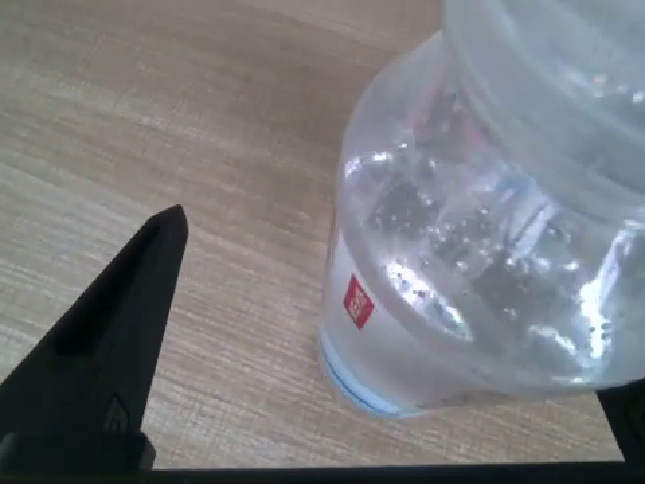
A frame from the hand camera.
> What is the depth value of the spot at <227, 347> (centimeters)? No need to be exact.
18
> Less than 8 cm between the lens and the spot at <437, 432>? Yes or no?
No.
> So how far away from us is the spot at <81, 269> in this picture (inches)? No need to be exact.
7
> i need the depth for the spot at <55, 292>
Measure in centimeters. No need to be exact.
18
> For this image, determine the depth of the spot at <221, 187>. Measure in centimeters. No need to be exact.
21
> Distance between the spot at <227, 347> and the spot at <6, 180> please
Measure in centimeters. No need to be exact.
13
